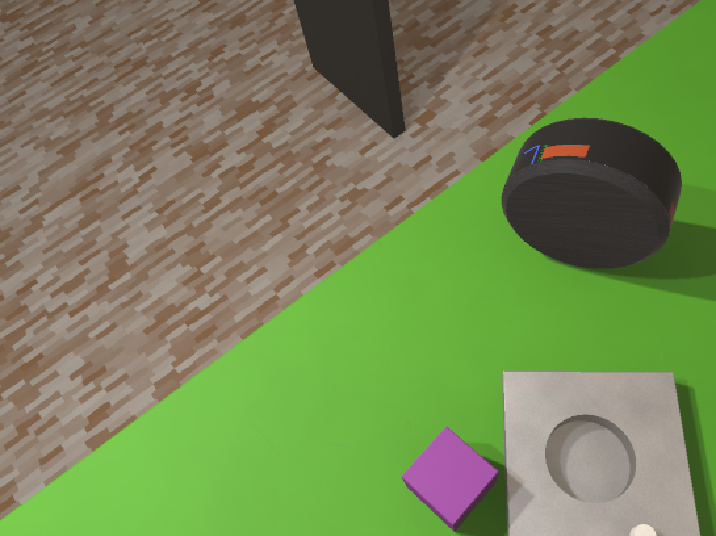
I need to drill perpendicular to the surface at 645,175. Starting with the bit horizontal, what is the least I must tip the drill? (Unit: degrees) 60
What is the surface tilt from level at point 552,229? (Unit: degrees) 90
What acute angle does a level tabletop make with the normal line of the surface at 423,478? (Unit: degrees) 90
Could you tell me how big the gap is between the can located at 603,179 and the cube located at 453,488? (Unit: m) 0.119
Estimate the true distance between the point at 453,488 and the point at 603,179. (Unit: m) 0.154
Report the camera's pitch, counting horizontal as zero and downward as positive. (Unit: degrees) 58
